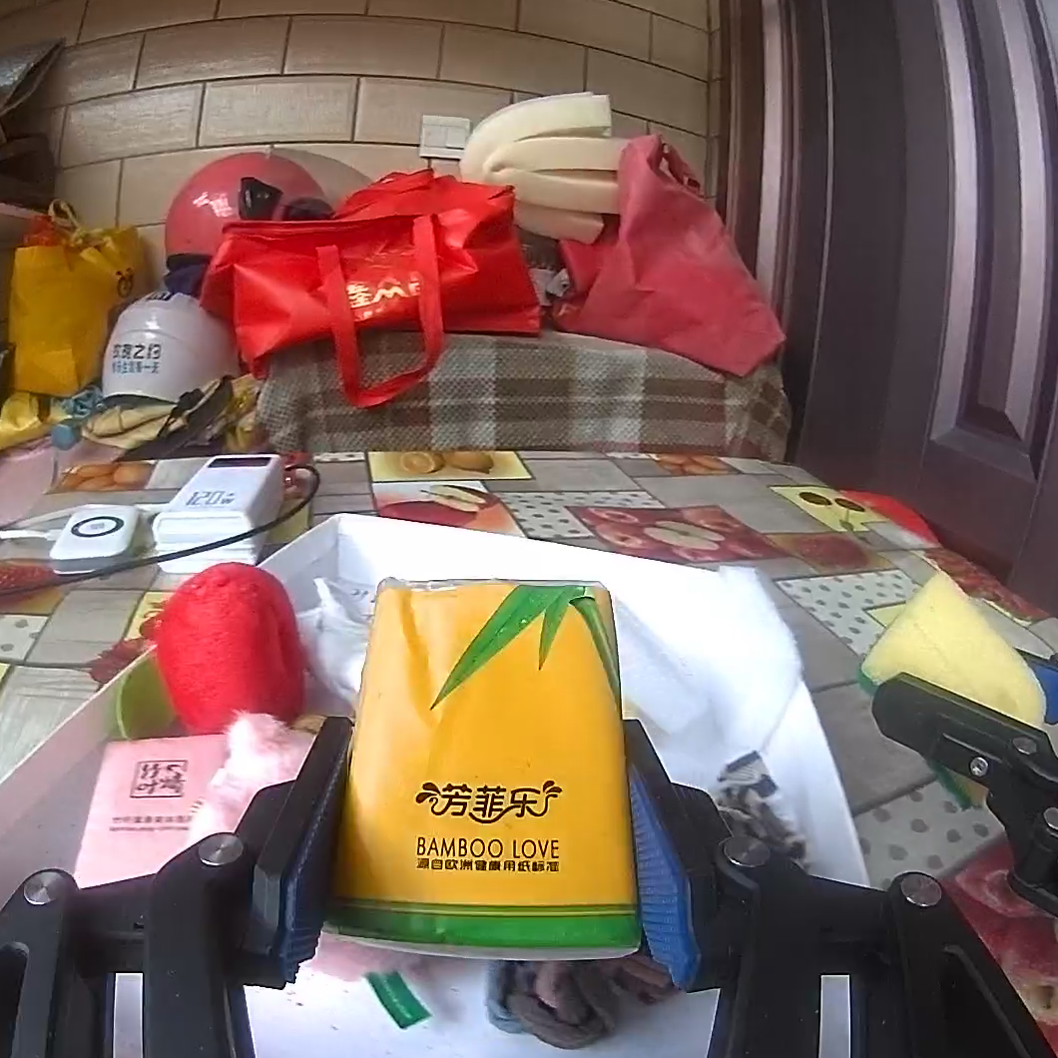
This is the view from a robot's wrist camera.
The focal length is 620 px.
For a two-finger grasp, how wide is the yellow tissue pack near column 484, row 834? [meters]
0.047
Could you check which is nearer to the camera, the red plush near column 229, row 654 or the sponge near column 938, row 641?
sponge
How far into the scene is the yellow tissue pack near column 484, row 834, counting from the camera? [meters]
0.092
Let me know the depth of the pink tissue packet near column 151, row 785. [meters]
0.166
